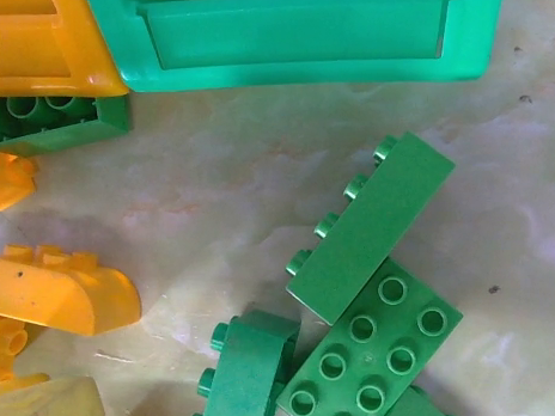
With image x growing to the right, if the target is the green lego at pixel (360, 236) and the gripper is at the orange lego at pixel (49, 288), is the error (target x minus gripper x) positive or negative?
positive

A vertical partition drawn in the image halfway between the green lego at pixel (360, 236) and the orange lego at pixel (49, 288) splits the picture in two. Which part holds the orange lego at pixel (49, 288): left or right?
left

